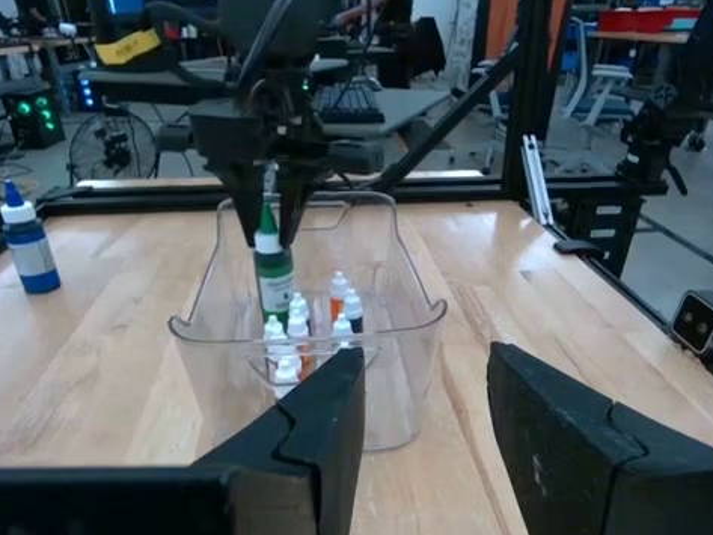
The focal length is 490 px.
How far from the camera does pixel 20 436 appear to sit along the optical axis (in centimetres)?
34.9

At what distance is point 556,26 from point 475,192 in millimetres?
267

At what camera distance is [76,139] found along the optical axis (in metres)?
3.282

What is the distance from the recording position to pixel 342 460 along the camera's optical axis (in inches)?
3.01

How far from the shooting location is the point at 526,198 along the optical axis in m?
0.767

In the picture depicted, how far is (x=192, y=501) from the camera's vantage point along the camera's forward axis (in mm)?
36

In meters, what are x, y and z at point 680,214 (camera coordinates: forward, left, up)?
(2.726, -1.876, 0.306)

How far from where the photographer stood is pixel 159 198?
75.5 cm

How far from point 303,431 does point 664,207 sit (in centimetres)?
337.6

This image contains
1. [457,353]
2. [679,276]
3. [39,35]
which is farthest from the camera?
[39,35]

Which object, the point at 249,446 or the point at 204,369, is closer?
the point at 249,446

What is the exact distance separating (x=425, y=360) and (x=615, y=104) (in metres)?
3.720

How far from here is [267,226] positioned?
0.410m

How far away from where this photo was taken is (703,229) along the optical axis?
2.546m

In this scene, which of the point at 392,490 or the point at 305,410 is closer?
the point at 305,410

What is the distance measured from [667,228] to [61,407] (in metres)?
2.903

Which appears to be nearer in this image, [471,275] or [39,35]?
[471,275]

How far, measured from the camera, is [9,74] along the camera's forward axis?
3.892 meters

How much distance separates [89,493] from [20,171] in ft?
14.373

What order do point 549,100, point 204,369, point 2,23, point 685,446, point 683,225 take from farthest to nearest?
point 2,23
point 683,225
point 549,100
point 204,369
point 685,446

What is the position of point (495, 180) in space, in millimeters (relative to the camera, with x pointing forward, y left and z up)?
(810, -233, 147)

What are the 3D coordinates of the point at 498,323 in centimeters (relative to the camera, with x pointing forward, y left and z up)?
(46.6, -13.7, -5.4)

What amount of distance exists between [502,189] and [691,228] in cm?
237.5
